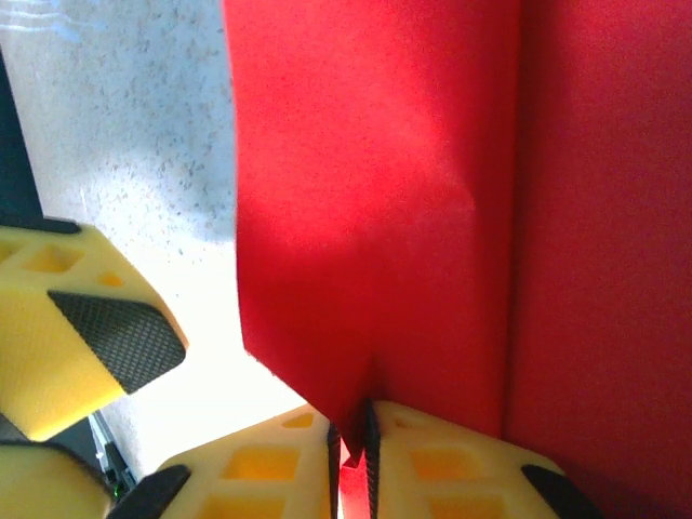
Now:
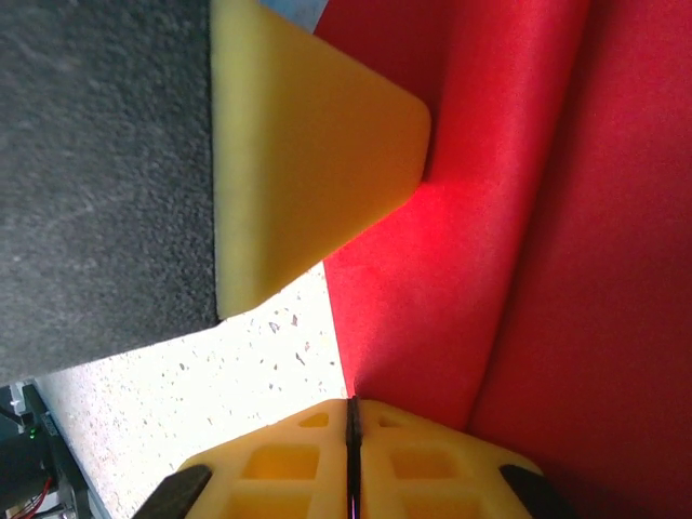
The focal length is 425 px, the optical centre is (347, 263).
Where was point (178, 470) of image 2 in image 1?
on the gripper
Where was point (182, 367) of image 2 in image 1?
hidden
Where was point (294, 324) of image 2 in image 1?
hidden
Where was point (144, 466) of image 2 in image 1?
out of view
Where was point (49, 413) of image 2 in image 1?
[128, 470]
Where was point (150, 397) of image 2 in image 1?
hidden
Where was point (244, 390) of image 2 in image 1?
hidden
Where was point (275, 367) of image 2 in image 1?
hidden
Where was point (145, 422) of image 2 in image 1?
hidden
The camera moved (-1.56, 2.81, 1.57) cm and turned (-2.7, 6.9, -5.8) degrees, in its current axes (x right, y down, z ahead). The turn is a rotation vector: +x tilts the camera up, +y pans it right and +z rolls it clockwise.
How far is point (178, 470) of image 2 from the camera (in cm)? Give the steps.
Match in image 1: it moves with the camera, so can't triangulate
Estimated depth: about 6.3 cm
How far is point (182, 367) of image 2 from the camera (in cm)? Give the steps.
Match in image 1: hidden, so can't triangulate
Estimated depth: about 16.5 cm
